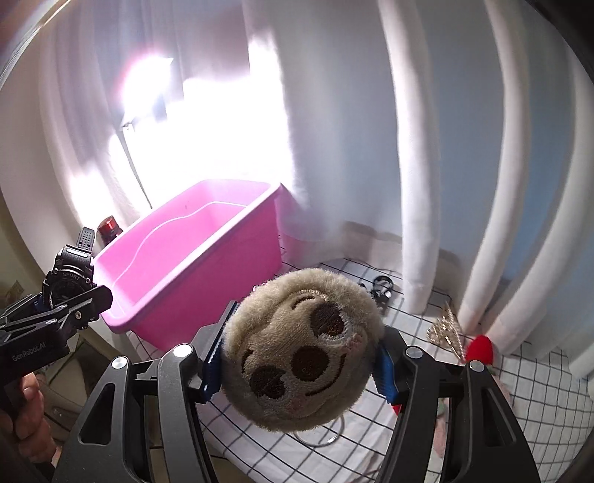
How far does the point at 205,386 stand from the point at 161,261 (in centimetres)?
46.5

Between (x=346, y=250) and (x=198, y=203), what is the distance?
1.165 feet

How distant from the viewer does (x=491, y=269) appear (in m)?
0.212

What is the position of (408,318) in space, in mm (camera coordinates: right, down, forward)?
(193, 112, 352)

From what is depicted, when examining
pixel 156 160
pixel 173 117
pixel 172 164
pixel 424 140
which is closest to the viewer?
pixel 424 140

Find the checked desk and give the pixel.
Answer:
(527, 401)

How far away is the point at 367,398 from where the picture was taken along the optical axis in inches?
10.45

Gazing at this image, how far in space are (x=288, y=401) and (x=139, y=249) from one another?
46.1cm

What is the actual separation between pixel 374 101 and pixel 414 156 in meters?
0.125

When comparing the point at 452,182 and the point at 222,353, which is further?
the point at 452,182

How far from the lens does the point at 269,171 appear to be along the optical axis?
39.7 centimetres

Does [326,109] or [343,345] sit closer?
[343,345]

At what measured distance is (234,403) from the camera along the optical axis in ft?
0.241

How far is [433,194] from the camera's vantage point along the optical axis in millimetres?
222

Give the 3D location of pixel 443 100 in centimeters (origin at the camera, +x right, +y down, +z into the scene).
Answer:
(19.2, -20.1, 20.1)

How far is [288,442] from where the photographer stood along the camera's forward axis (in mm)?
231

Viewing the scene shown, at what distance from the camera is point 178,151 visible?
1.747 feet

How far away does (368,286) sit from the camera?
0.418 m
